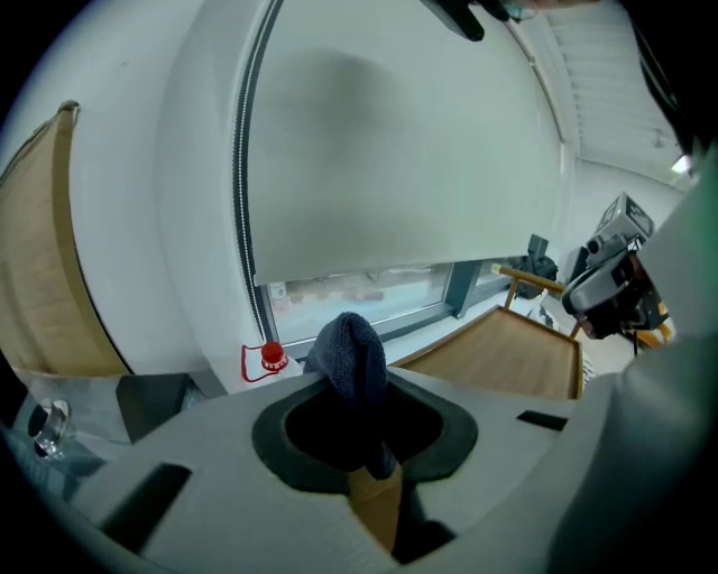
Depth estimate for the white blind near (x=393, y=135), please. 308 mm
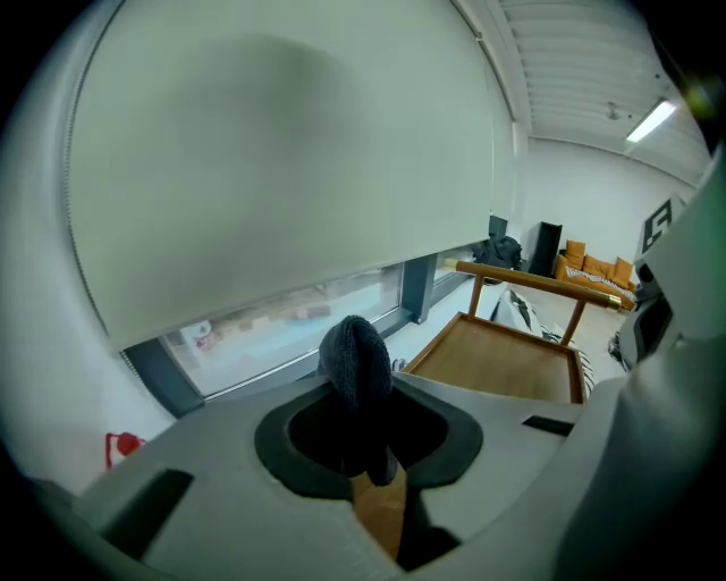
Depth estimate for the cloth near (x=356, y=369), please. 80 mm
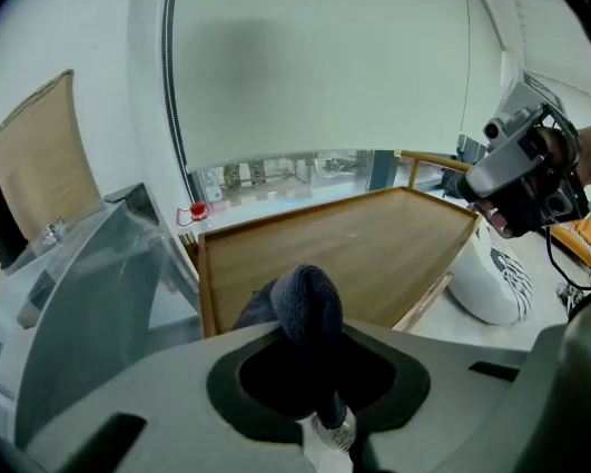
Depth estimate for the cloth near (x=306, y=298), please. 79 mm
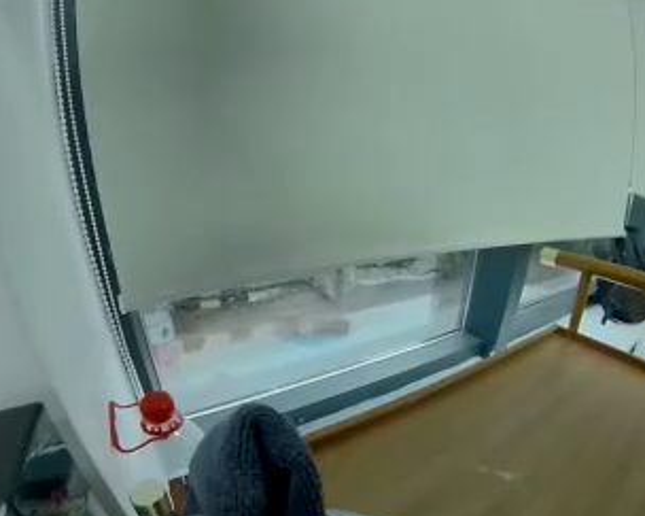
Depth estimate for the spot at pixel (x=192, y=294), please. 375 mm
